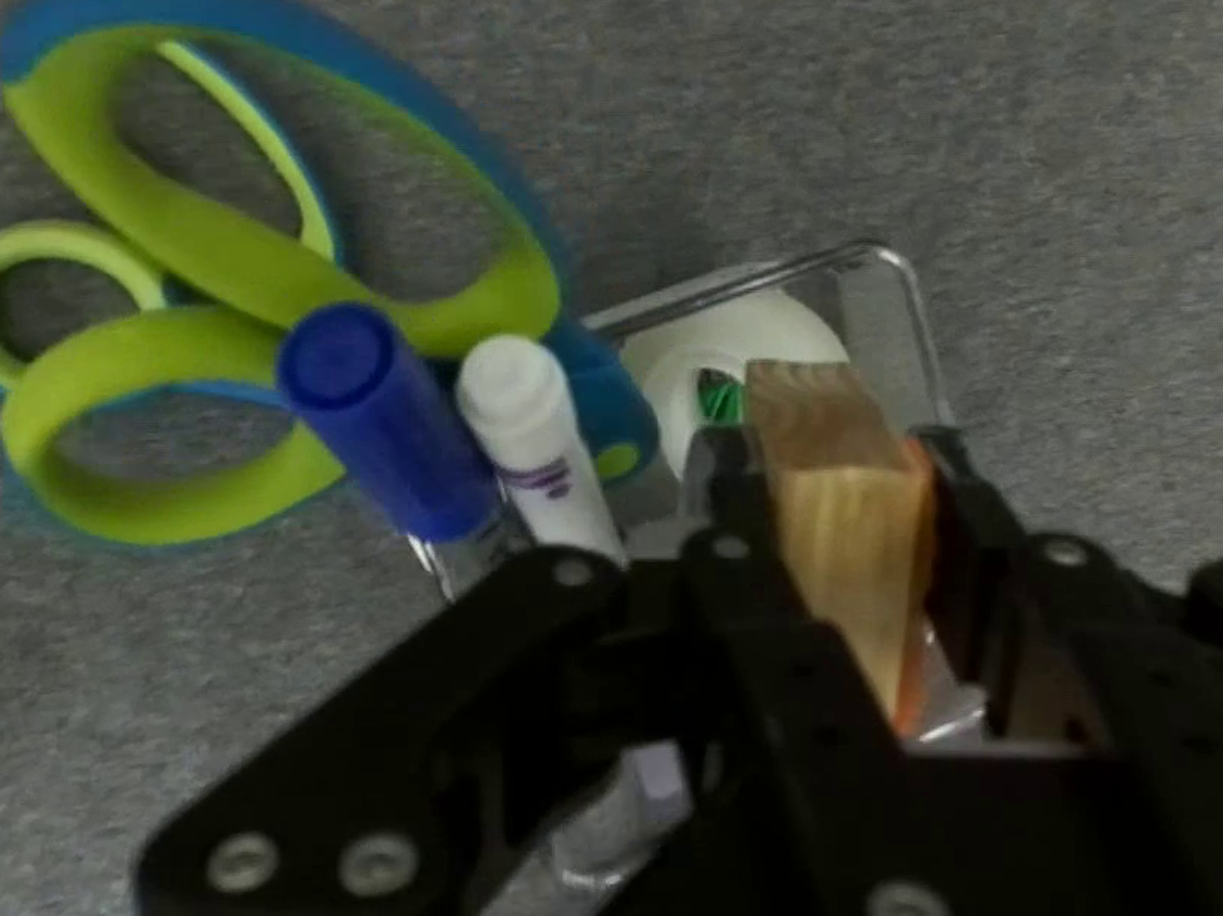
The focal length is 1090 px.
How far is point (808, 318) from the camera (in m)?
0.243
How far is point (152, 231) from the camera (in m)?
0.131
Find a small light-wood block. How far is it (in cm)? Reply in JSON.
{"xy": [847, 475], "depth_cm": 14.5}
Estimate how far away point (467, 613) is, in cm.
11.3
